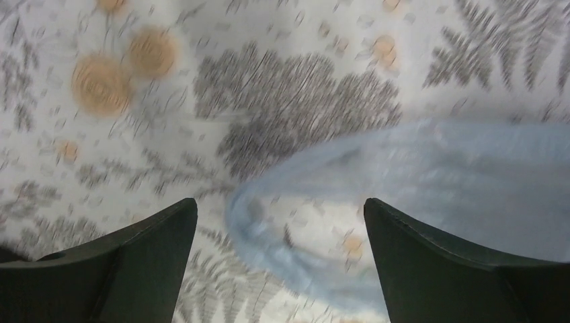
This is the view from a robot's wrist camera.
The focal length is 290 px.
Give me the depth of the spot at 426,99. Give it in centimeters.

17.8 cm

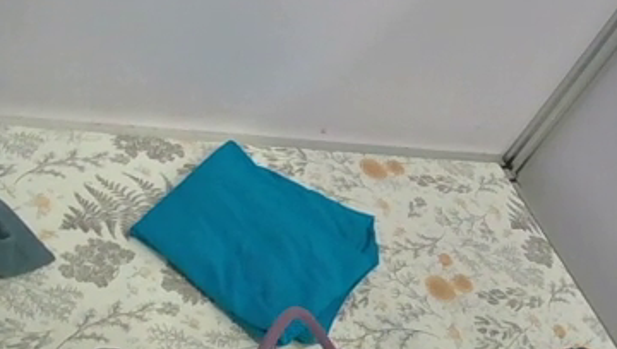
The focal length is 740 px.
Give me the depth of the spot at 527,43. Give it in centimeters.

101.3 cm

